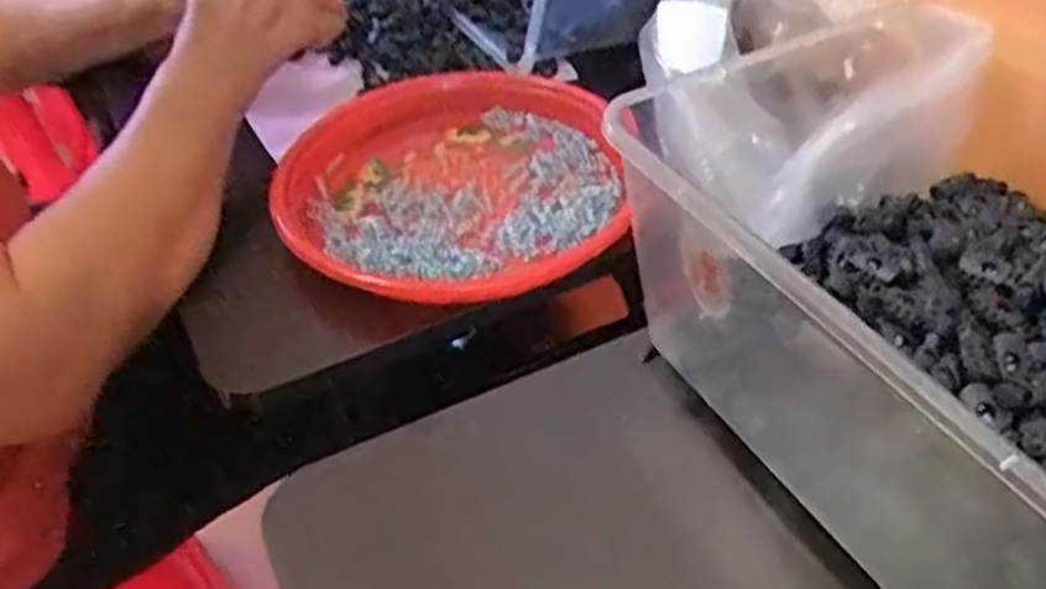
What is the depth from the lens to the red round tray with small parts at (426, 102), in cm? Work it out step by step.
Opposite edges: (269, 215), (621, 161)
Actual size across the view: about 24.0 cm
Size in pixels = sqrt((621 - 269)^2 + (215 - 161)^2) = 356 px
Focal length: about 900 px
Distance = focal length * actual size / size in pixels = 900 * 24.0 / 356 = 60.7 cm
